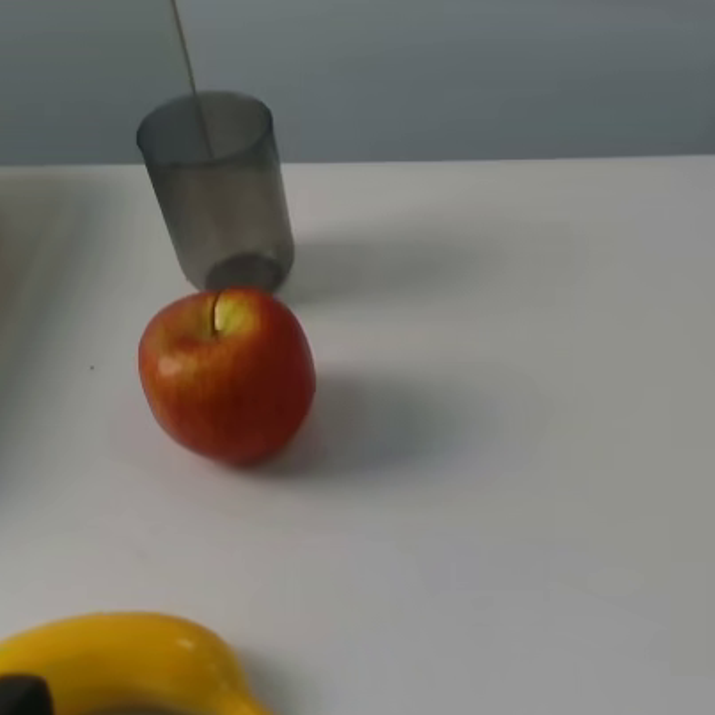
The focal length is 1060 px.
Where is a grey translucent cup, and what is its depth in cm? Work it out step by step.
Position in the image: (217, 192)
Endpoints: (162, 208), (281, 182)
Apparent size = √((281 - 162)² + (208 - 182)²) = 122 px
Real size ≈ 6.3 cm
Distance = focal length × real size / apparent size = 1060 × 6.3 / 122 = 54.7 cm
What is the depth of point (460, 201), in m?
0.65
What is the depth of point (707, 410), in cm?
51.7
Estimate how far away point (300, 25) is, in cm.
84.1
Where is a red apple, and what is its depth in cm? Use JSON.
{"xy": [227, 377], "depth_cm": 46.1}
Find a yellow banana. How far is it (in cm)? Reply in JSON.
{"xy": [89, 678], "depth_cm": 39.5}
